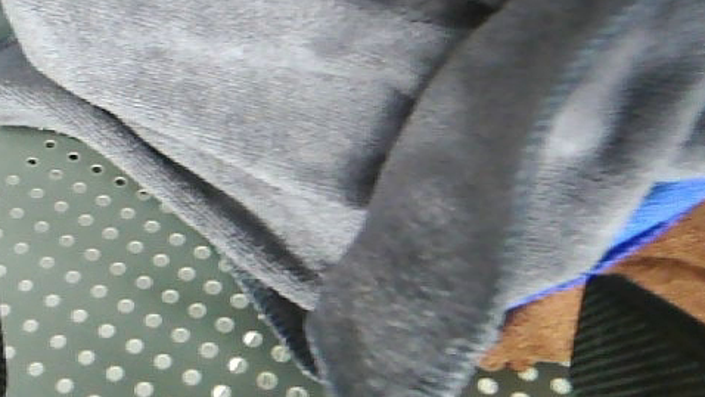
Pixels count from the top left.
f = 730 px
The straight-line distance between the gripper tips and the brown cloth @ [701, 264] is 12.8 centimetres.
The lateral offset of the blue cloth @ [668, 201] from the gripper fingertips is 9.1 centimetres to the right.
In the gripper's forward direction, the gap from the tips to the blue cloth @ [668, 201] measures 5.4 centimetres.
